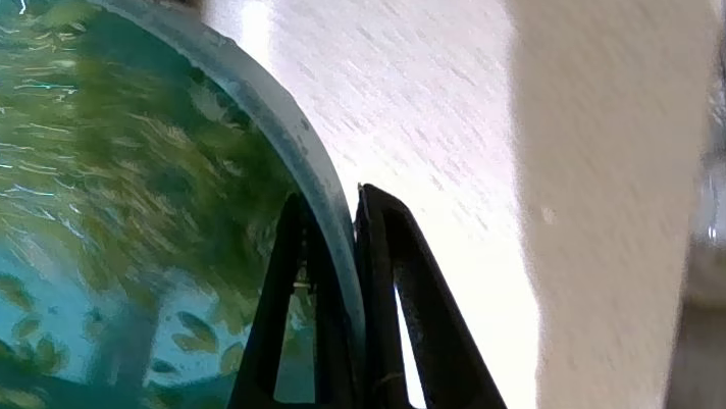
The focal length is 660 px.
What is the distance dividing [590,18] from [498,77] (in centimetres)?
5.8

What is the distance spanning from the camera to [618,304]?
41.8 cm

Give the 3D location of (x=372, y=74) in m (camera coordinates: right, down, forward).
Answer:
(0.004, -0.078, 0.403)

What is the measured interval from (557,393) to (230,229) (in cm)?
34.5

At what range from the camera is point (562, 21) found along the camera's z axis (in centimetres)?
39.0

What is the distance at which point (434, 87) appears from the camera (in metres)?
0.40

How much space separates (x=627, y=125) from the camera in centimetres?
39.9

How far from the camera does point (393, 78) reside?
15.83 inches

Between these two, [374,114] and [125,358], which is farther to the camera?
[374,114]

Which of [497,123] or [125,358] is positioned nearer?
[125,358]

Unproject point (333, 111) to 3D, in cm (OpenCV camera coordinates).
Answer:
(-1.9, -5.7, 40.6)

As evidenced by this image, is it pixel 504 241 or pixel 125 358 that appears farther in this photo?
pixel 504 241

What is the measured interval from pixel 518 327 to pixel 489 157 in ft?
0.36

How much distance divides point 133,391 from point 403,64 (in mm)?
291

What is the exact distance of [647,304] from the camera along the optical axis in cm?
41.7

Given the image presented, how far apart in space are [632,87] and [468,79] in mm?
91

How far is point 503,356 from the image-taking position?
42.7 centimetres

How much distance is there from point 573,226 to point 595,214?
0.047 ft

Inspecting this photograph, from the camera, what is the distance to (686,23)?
1.269ft

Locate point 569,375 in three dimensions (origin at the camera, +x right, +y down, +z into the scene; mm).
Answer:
(129, 109, 428)

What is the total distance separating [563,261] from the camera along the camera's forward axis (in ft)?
1.36
